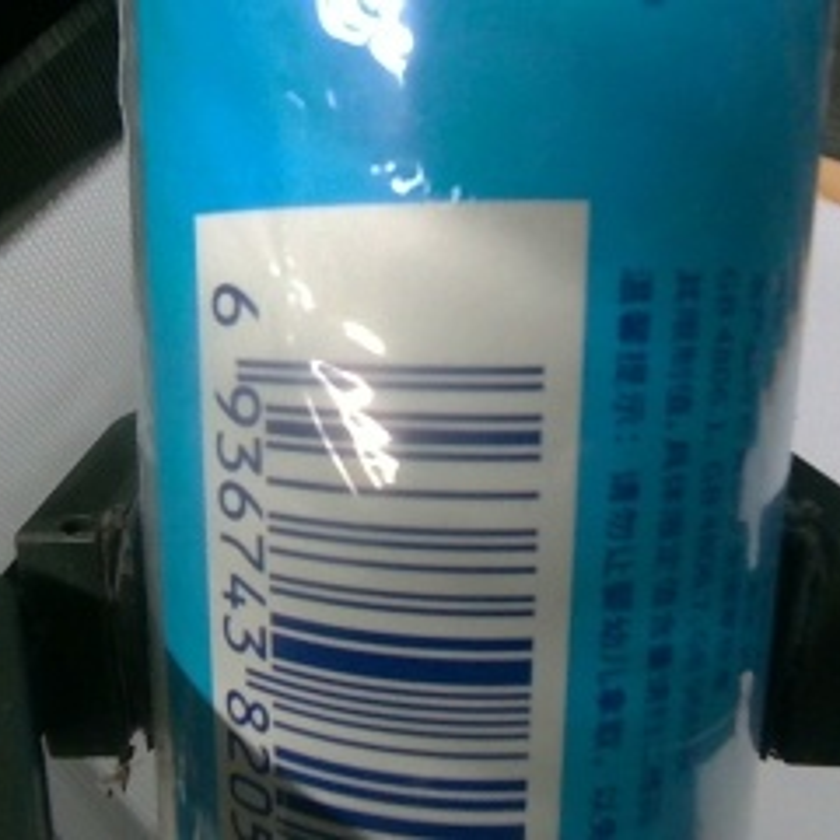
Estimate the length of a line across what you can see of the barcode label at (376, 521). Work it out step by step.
Real size ≈ 2.7 cm
Opposite edges: (208, 524), (572, 518)
Apparent size = √((572 − 208)² + (524 − 518)²) = 364 px
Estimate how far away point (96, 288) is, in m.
0.410
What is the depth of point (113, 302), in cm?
40.3
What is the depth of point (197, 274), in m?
0.056
